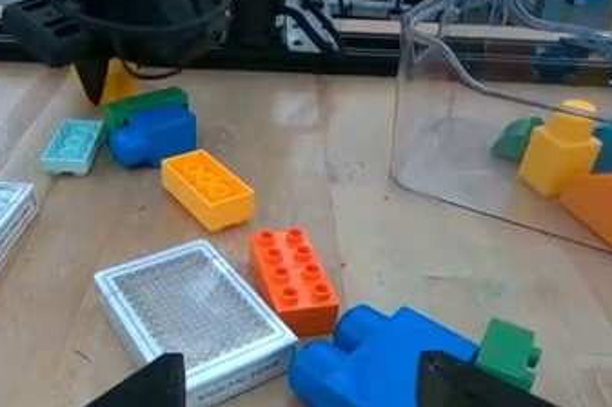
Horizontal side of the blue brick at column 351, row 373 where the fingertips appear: left
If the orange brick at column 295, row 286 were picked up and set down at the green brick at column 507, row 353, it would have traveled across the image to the right.
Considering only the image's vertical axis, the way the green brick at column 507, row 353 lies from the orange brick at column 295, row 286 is down.
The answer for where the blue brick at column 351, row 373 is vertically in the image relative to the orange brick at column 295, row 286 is down.
